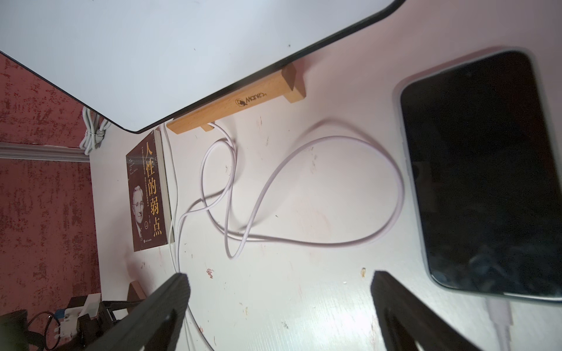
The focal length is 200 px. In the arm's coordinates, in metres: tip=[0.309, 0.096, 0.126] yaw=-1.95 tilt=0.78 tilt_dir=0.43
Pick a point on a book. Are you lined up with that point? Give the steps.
Book: at (149, 200)
Spot straight below the gripper: (349, 234)
Error right in the picture ~ -0.379 m
Error up in the picture ~ 0.011 m
Picture right, in the arm's axes = (cos(yaw), sin(yaw)) = (cos(-1.95), sin(-1.95)) = (-0.370, -0.929)
Picture up, in the arm's axes = (-sin(yaw), cos(yaw)) = (0.929, -0.370)
Move = error right * picture right + error up * picture up = -0.379 * (-0.370, -0.929) + 0.011 * (0.929, -0.370) = (0.150, 0.348) m
Goal = tip + move = (0.309, 0.096) + (0.150, 0.348) = (0.459, 0.444) m
Length of the move = sqrt(0.150**2 + 0.348**2) = 0.379 m
Lined up (within 0.02 m)? 0.379 >= 0.02, so no
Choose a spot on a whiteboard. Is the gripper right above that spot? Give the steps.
Whiteboard: at (143, 59)
Spot straight below the gripper: (349, 234)
Error right in the picture ~ -0.172 m
Error up in the picture ~ 0.163 m
Picture right, in the arm's axes = (cos(yaw), sin(yaw)) = (cos(-1.95), sin(-1.95)) = (-0.370, -0.929)
Picture up, in the arm's axes = (-sin(yaw), cos(yaw)) = (0.929, -0.370)
Move = error right * picture right + error up * picture up = -0.172 * (-0.370, -0.929) + 0.163 * (0.929, -0.370) = (0.215, 0.099) m
Goal = tip + move = (0.309, 0.096) + (0.215, 0.099) = (0.524, 0.195) m
Length of the move = sqrt(0.215**2 + 0.099**2) = 0.237 m
Lined up (within 0.02 m)? 0.237 >= 0.02, so no
